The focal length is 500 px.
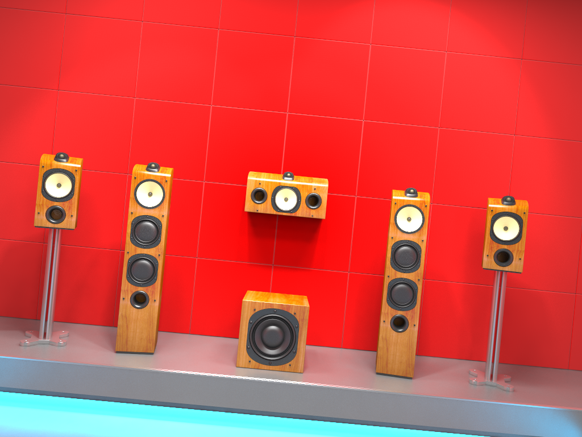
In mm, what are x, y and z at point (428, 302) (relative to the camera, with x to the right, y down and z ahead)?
(901, 550, 3307)

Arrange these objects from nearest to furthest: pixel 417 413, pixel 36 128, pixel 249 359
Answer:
pixel 417 413
pixel 249 359
pixel 36 128

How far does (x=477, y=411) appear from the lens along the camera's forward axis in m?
2.52

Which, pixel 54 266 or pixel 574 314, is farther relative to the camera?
pixel 574 314

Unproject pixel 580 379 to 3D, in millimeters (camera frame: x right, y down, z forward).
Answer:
(1778, 989, 3094)

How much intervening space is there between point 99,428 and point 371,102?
8.01 feet

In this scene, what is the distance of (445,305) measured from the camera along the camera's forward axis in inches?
130

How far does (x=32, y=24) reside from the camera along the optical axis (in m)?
3.28

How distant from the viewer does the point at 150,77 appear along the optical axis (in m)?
3.29

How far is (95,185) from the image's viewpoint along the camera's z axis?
328cm

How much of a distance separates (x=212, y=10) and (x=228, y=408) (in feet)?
8.04

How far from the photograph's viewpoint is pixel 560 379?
3064mm

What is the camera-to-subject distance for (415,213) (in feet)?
9.12

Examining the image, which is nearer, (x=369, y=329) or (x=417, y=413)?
(x=417, y=413)

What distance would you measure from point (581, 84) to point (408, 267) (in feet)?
5.87

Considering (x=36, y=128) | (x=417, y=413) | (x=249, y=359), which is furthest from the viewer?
(x=36, y=128)

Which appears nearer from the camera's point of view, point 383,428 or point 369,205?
point 383,428

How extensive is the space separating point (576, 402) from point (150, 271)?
7.74ft

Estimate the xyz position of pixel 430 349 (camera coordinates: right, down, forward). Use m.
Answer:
(0.92, 0.86, 3.31)

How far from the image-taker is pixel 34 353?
8.48 feet

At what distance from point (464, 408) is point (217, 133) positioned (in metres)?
2.16

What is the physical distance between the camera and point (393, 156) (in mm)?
3303

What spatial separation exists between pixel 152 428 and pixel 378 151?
2098mm
